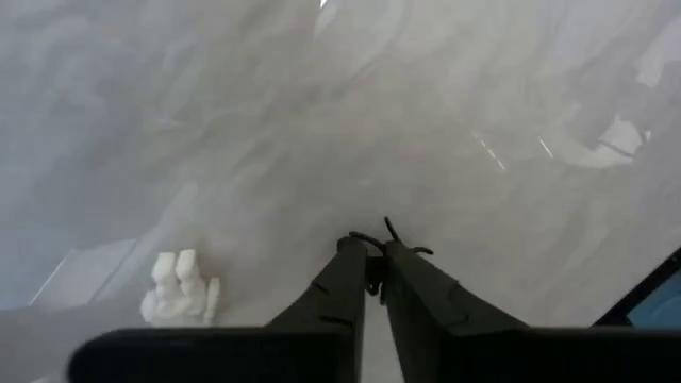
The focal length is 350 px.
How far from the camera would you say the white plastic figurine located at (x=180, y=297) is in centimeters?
8.8

